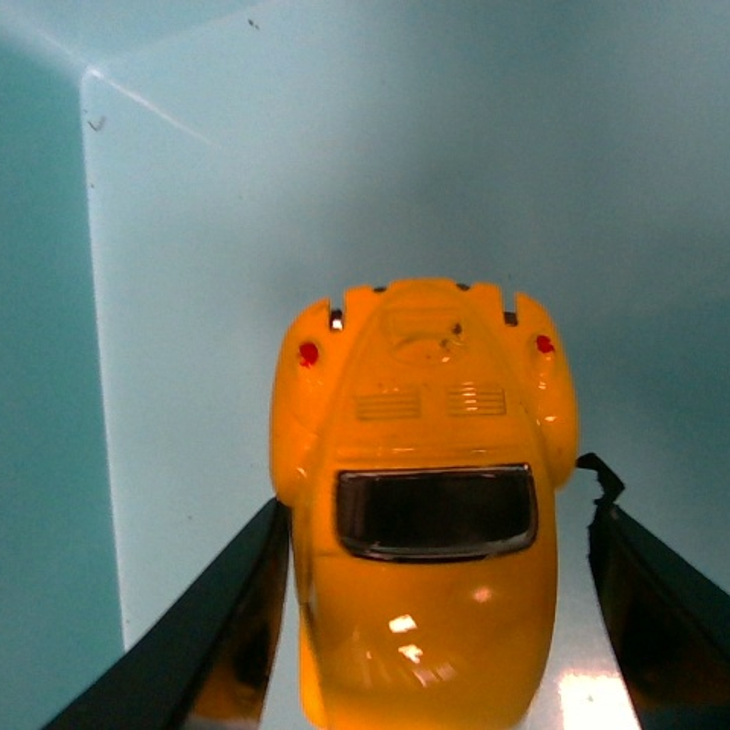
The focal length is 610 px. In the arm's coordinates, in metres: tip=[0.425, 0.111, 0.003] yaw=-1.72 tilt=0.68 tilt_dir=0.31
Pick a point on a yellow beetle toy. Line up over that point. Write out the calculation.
Yellow beetle toy: at (422, 502)
Where the gripper would land: (425, 501)
Gap right in the picture ≈ 0.005 m
Gap up in the picture ≈ 0.003 m
Picture right, in the arm's axes = (cos(yaw), sin(yaw)) = (cos(-1.72), sin(-1.72)) = (-0.149, -0.989)
Picture up, in the arm's axes = (-sin(yaw), cos(yaw)) = (0.989, -0.149)
Move = gap right × picture right + gap up × picture up = 0.005 × (-0.149, -0.989) + 0.003 × (0.989, -0.149) = (0.002, -0.005) m
Target = tip + move = (0.425, 0.111) + (0.002, -0.005) = (0.427, 0.106) m
Distance to move = √(0.002² + (-0.005)²) = 0.005 m
Already lined up (within 0.02 m)? 0.005 < 0.02, so yes
